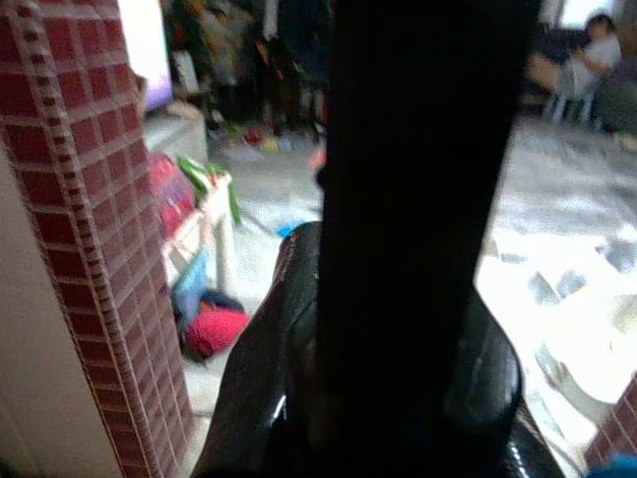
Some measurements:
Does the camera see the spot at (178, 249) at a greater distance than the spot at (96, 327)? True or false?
True
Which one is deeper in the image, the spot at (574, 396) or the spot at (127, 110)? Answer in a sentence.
Out of the spot at (127, 110) and the spot at (574, 396), the one further from the camera is the spot at (574, 396).
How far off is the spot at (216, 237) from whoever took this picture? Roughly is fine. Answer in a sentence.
The spot at (216, 237) lies at roughly 1187 millimetres from the camera.
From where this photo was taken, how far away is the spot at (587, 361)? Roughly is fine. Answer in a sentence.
In camera coordinates, the spot at (587, 361) has a depth of 1088 millimetres.
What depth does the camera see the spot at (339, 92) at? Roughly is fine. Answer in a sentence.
The camera sees the spot at (339, 92) at a depth of 51 millimetres.
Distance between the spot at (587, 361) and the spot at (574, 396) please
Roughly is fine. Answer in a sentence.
The distance from the spot at (587, 361) to the spot at (574, 396) is 149 millimetres.
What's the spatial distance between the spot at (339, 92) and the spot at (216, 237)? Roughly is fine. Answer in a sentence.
The spot at (339, 92) and the spot at (216, 237) are 1173 millimetres apart.
